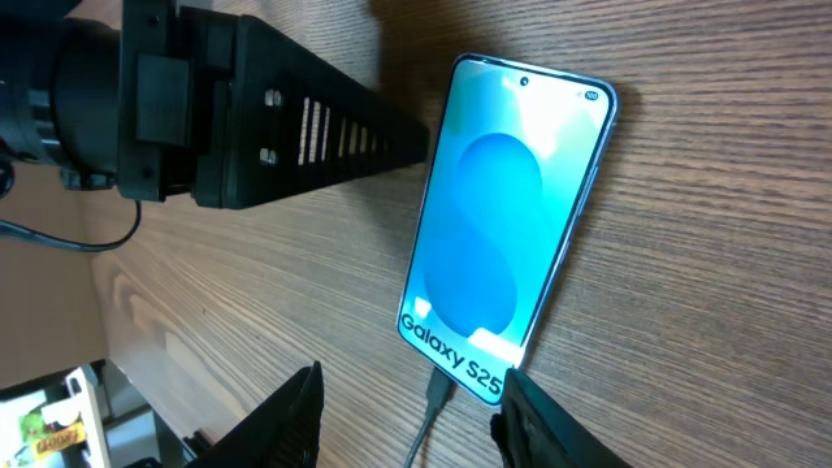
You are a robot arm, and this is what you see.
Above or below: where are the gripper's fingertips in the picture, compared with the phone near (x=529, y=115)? Below.
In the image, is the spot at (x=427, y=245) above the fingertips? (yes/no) Yes.
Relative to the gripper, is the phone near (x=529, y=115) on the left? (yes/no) No.
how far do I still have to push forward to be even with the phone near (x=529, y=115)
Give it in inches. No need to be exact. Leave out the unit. 4
